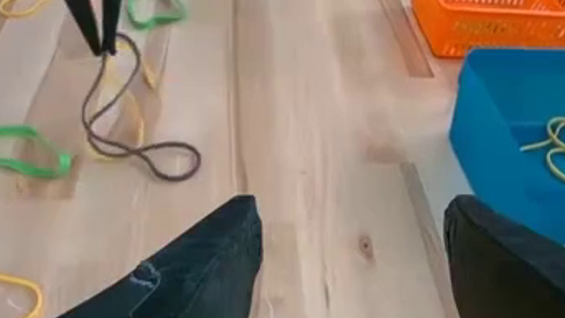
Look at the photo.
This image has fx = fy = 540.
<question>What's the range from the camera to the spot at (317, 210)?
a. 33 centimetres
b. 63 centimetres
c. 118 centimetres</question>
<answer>a</answer>
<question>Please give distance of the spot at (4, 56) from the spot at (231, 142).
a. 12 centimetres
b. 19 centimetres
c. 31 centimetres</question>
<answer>b</answer>
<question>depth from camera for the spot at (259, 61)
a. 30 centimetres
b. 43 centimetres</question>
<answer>b</answer>
